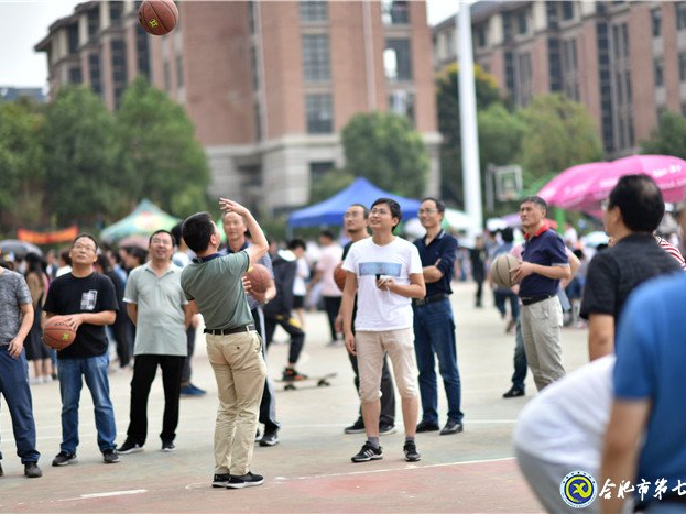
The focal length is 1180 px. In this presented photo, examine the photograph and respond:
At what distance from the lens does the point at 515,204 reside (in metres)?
68.7

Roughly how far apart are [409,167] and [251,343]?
2278 inches

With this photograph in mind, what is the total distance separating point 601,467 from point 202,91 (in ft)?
234

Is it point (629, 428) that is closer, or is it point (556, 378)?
point (629, 428)

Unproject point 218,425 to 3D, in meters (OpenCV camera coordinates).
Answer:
(-0.90, 1.22, 8.58)

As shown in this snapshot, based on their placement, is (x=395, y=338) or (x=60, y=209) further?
(x=60, y=209)

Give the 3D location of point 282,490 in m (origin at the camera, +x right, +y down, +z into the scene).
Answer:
(-0.42, 1.63, 8.27)

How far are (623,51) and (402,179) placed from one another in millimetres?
19848

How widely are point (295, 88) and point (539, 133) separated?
1443cm

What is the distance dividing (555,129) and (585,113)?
2.26 m

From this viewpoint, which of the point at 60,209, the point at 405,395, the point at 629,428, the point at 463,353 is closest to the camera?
the point at 629,428

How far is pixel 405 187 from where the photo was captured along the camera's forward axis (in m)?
66.4

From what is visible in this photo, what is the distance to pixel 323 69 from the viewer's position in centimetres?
7031

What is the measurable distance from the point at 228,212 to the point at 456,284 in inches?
1522

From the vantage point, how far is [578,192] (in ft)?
71.7

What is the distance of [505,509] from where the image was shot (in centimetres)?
732

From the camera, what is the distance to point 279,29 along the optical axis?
226 ft

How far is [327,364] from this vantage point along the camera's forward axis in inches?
711

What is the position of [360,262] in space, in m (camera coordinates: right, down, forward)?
(0.14, 0.04, 9.48)

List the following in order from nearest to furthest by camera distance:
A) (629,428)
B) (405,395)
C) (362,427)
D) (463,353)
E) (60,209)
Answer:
(629,428) < (405,395) < (362,427) < (463,353) < (60,209)

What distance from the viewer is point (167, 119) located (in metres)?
63.6

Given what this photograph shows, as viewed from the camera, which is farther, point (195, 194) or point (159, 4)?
point (195, 194)

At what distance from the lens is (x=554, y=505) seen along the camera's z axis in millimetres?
3905
